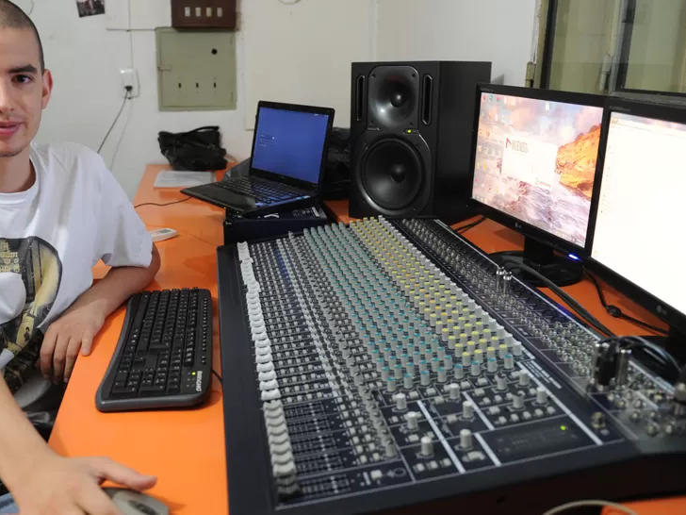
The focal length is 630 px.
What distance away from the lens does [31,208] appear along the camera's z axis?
116cm

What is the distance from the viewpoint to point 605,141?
1043 millimetres

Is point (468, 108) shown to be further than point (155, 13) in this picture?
No

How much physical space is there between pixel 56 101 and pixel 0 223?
1.58 meters

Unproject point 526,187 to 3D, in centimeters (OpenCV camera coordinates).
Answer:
(37, -14, 128)

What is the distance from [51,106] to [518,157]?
6.53 ft

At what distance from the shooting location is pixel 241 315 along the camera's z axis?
39.6 inches

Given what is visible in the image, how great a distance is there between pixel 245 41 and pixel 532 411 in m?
2.20

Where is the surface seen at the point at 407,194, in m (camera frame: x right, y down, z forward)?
(0.17, -0.16, 1.65)

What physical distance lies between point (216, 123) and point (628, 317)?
195cm

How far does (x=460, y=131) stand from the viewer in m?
1.59

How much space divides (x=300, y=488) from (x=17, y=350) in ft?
2.49

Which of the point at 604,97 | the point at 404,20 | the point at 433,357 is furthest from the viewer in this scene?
the point at 404,20

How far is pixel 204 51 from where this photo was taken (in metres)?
2.51

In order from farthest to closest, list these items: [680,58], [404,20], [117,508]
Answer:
1. [404,20]
2. [680,58]
3. [117,508]

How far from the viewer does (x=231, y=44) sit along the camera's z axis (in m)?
2.53

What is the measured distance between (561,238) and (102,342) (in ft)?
2.77

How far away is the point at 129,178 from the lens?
2.64 meters

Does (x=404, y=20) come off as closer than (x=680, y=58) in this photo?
No

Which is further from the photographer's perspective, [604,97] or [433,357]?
[604,97]

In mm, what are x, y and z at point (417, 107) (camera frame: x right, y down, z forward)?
(185, -374, 1573)

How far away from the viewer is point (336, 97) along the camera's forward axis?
8.82 ft

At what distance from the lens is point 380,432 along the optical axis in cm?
68
